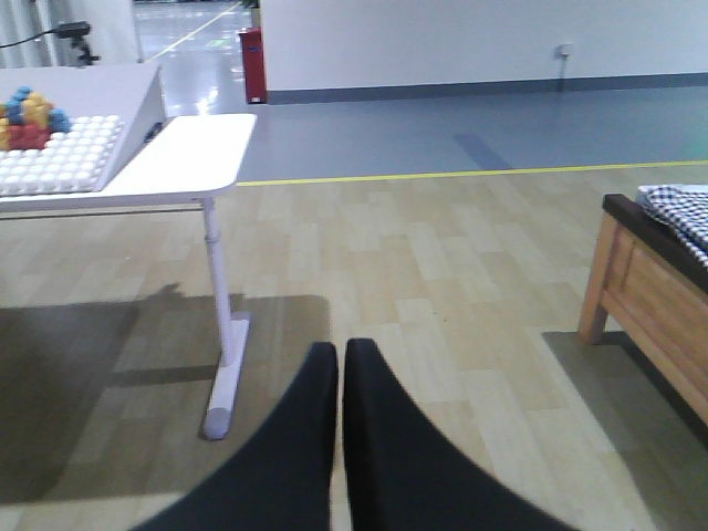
What's the range from the camera to the spot at pixel column 545, row 376? I need it in feet. Format: JSON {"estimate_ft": 4.9}
In this picture, how far from the camera is the spot at pixel column 174, row 341? I need it in feet. Format: JSON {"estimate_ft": 5.4}
Does the spot at pixel column 127, row 243 lie beyond 20 feet of the camera? Format: JSON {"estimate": false}
How much depth separates the spot at pixel column 682, row 355 from the spot at pixel column 135, row 254? I need it in feet. Format: JSON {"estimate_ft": 3.0}
